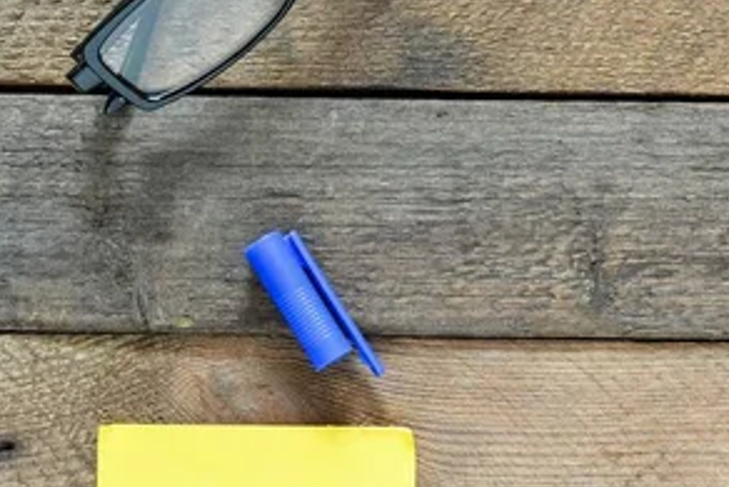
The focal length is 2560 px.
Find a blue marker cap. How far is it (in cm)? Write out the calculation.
Pixel: (308, 300)
Edges: (260, 238), (375, 373)
Size in the image = sqrt((375 - 260)^2 + (373 - 238)^2) = 177 px
Real size: about 4.3 cm
Distance = focal length * real size / size in the image = 2560 * 4.3 / 177 = 62.2 cm
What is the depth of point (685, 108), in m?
0.630
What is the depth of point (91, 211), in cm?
62.8
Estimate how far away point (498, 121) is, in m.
0.629
